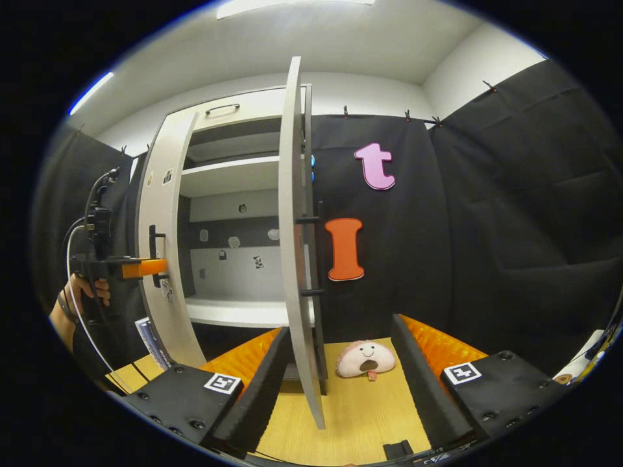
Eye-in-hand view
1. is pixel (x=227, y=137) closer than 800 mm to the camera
Yes
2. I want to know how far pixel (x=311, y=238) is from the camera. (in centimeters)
46.4 cm
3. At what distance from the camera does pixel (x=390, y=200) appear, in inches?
36.9 in
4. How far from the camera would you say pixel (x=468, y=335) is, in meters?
0.674 m
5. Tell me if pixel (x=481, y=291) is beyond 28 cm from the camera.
Yes
